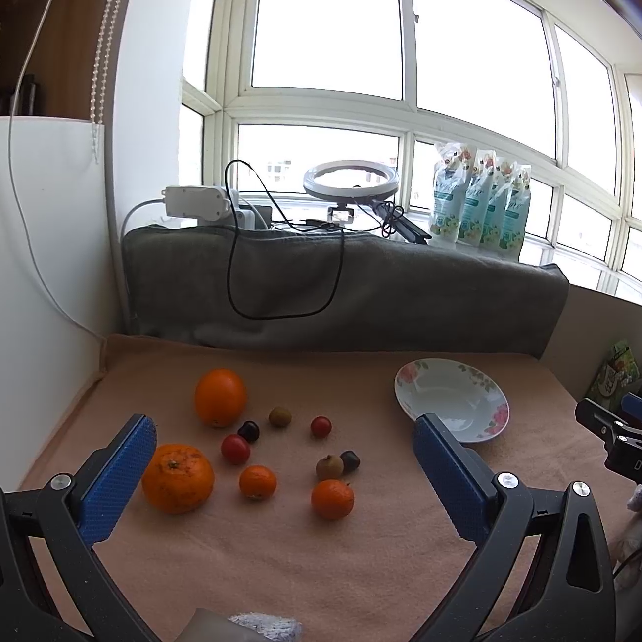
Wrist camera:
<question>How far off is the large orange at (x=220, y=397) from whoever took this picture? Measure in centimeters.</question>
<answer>34.2 centimeters</answer>
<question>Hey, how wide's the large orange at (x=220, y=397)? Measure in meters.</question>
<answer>0.065 meters</answer>
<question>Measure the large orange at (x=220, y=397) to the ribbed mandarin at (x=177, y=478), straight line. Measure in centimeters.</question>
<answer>12.1 centimeters</answer>
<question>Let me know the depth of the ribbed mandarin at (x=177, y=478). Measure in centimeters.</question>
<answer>23.6 centimeters</answer>
